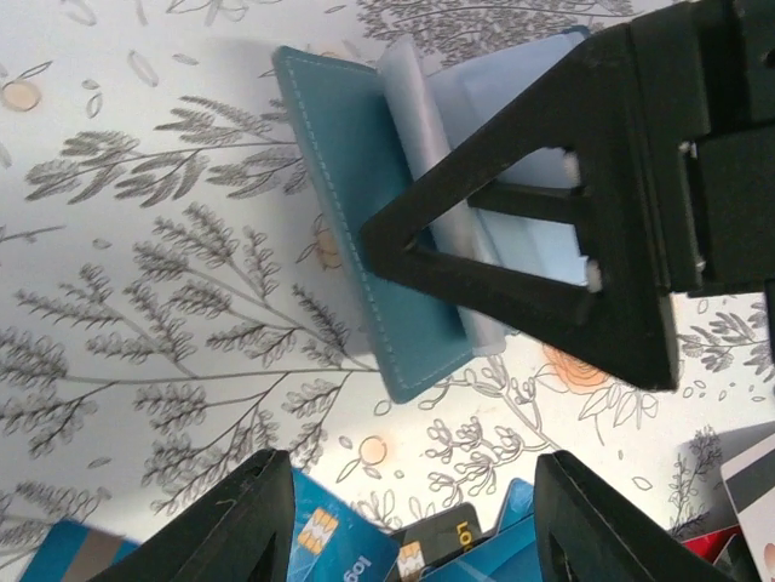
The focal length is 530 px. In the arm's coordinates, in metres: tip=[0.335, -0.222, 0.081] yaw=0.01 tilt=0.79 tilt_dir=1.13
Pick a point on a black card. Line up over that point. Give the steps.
Black card: pixel (437, 538)
Going straight down, the gripper lands at: (320, 458)
Error right in the image: about 0.040 m
Error up in the image: about -0.026 m
Image right, in the arm's axes = (cos(yaw), sin(yaw)) = (cos(0.01), sin(0.01)) = (1.000, 0.010)
Image up, in the arm's axes = (-sin(yaw), cos(yaw)) = (-0.010, 1.000)
Move = error right * image right + error up * image up = 0.040 * (1.000, 0.010) + (-0.026) * (-0.010, 1.000) = (0.040, -0.026) m
New position = tip + move = (0.335, -0.222) + (0.040, -0.026) = (0.375, -0.248) m
Distance to move = sqrt(0.040^2 + (-0.026)^2) = 0.048 m
Lined up before moving (within 0.02 m)? 0.048 >= 0.02, so no
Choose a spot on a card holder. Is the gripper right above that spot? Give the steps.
Card holder: pixel (331, 87)
Going straight down, the gripper lands at: (320, 458)
Error right in the image: about -0.009 m (measured in the arm's xy plane; from this camera angle, the point appears right of the landing spot)
Error up in the image: about 0.104 m
Image right, in the arm's axes = (cos(yaw), sin(yaw)) = (cos(0.01), sin(0.01)) = (1.000, 0.010)
Image up, in the arm's axes = (-sin(yaw), cos(yaw)) = (-0.010, 1.000)
Move = error right * image right + error up * image up = -0.009 * (1.000, 0.010) + 0.104 * (-0.010, 1.000) = (-0.010, 0.104) m
New position = tip + move = (0.335, -0.222) + (-0.010, 0.104) = (0.325, -0.118) m
Distance to move = sqrt((-0.010)^2 + 0.104^2) = 0.104 m
Lined up (within 0.02 m)? 0.104 >= 0.02, so no
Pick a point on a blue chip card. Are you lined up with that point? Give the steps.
Blue chip card: pixel (501, 560)
Going straight down, the gripper lands at: (320, 458)
Error right in the image: about 0.063 m
Error up in the image: about -0.035 m
Image right, in the arm's axes = (cos(yaw), sin(yaw)) = (cos(0.01), sin(0.01)) = (1.000, 0.010)
Image up, in the arm's axes = (-sin(yaw), cos(yaw)) = (-0.010, 1.000)
Move = error right * image right + error up * image up = 0.063 * (1.000, 0.010) + (-0.035) * (-0.010, 1.000) = (0.063, -0.034) m
New position = tip + move = (0.335, -0.222) + (0.063, -0.034) = (0.398, -0.256) m
Distance to move = sqrt(0.063^2 + (-0.034)^2) = 0.072 m
Lined up (within 0.02 m)? 0.072 >= 0.02, so no
